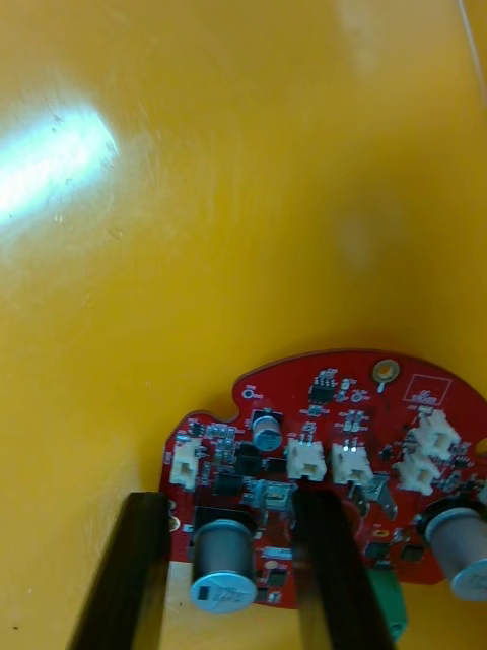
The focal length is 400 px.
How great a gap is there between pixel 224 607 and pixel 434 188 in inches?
4.41

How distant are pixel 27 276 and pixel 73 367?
0.03 metres

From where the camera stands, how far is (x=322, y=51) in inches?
3.39

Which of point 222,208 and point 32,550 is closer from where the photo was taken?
point 222,208

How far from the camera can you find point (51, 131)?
0.09 m

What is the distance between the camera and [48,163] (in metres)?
0.09

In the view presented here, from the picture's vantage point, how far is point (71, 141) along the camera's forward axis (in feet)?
0.29

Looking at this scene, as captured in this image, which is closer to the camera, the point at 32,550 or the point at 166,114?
the point at 166,114

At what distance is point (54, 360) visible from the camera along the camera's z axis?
100mm

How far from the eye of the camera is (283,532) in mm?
104

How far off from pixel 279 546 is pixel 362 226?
8.6 cm

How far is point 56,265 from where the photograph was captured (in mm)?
94

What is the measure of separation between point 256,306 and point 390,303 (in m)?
0.03

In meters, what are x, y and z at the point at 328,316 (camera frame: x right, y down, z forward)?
(0.024, 0.000, 0.101)

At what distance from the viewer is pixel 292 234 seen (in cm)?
9.5

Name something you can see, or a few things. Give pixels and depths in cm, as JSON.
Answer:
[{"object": "yellow bin", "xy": [203, 202], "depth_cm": 9.3}, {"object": "round red circuit board", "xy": [340, 461], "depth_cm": 9.6}]

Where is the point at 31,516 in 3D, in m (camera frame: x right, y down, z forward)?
(-0.057, 0.056, 0.110)
